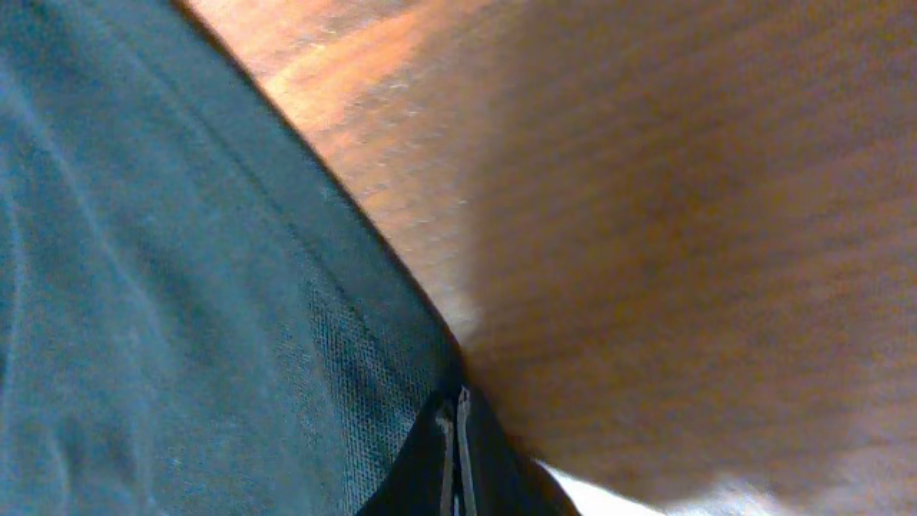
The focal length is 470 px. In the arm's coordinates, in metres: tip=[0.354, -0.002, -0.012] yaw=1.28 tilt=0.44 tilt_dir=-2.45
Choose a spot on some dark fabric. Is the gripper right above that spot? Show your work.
Dark fabric: pixel (227, 351)
Spot straight below the gripper: (461, 415)
Offset right in the picture ≈ -0.067 m
Offset up in the picture ≈ 0.003 m
Picture right, in the arm's axes = (cos(yaw), sin(yaw)) = (cos(1.28), sin(1.28)) = (0.287, 0.958)
Picture up, in the arm's axes = (-sin(yaw), cos(yaw)) = (-0.958, 0.287)
Move = offset right × picture right + offset up × picture up = -0.067 × (0.287, 0.958) + 0.003 × (-0.958, 0.287) = (-0.022, -0.063) m
Goal = tip + move = (0.354, -0.002) + (-0.022, -0.063) = (0.332, -0.065) m
Length of the move = √((-0.022)² + (-0.063)²) = 0.067 m
Lined up (within 0.02 m)? 0.067 ≥ 0.02, so no
